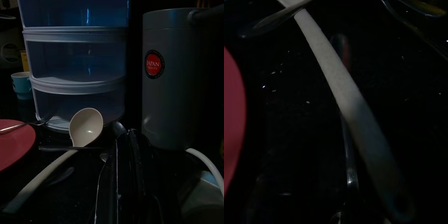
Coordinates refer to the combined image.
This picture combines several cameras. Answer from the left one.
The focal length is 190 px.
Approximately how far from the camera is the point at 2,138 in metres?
0.401

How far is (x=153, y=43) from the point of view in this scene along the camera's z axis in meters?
0.292

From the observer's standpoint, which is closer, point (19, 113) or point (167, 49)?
point (167, 49)

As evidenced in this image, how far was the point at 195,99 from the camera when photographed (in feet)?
1.029

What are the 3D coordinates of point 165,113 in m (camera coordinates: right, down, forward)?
(0.092, 0.003, 0.321)

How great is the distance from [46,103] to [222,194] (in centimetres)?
41.6

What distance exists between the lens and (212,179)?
1.005ft

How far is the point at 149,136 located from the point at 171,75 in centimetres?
12.1

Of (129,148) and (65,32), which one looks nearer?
(129,148)

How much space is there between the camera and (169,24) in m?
0.265

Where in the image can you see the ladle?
(84,125)

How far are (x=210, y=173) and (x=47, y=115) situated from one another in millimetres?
377

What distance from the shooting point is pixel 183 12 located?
250 mm

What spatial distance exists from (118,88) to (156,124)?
166mm

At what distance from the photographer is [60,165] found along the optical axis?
31.6cm

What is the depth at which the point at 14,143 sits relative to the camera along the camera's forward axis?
0.385 metres

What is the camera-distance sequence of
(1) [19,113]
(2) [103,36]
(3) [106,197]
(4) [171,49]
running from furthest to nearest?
(1) [19,113] → (2) [103,36] → (4) [171,49] → (3) [106,197]

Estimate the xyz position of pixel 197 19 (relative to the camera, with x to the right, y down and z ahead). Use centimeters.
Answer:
(11.3, -12.2, 24.6)
